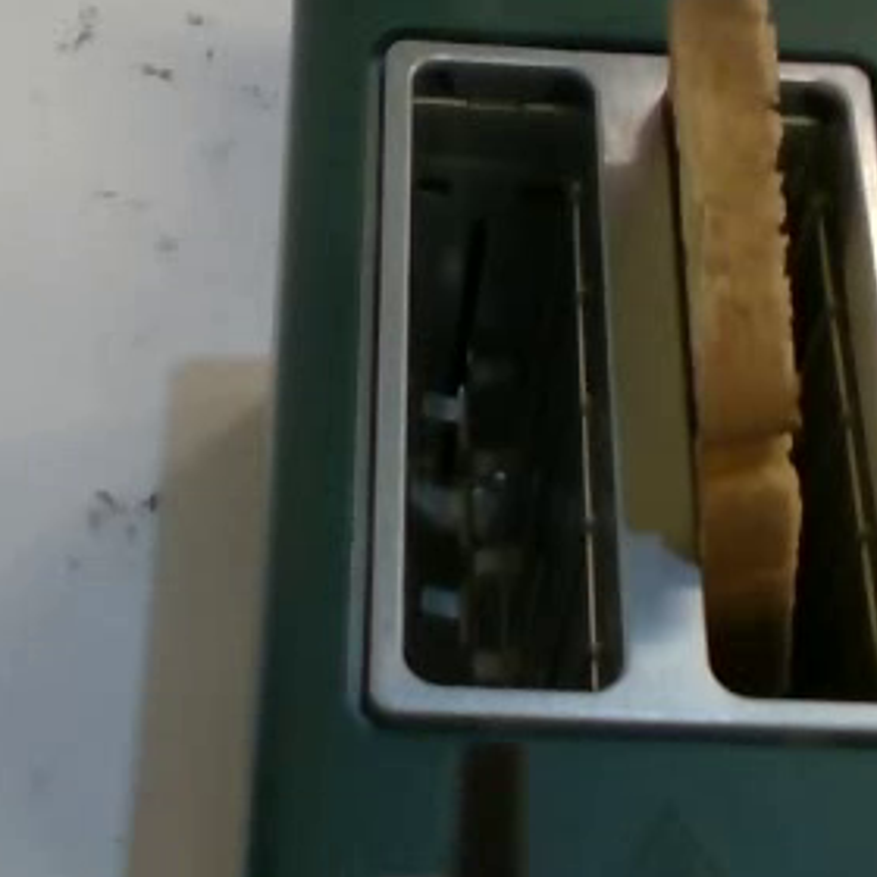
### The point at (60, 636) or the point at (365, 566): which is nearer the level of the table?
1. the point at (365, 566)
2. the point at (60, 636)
2

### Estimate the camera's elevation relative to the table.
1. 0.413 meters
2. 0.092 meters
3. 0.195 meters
1

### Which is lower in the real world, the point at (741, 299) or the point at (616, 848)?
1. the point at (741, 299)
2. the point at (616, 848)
2

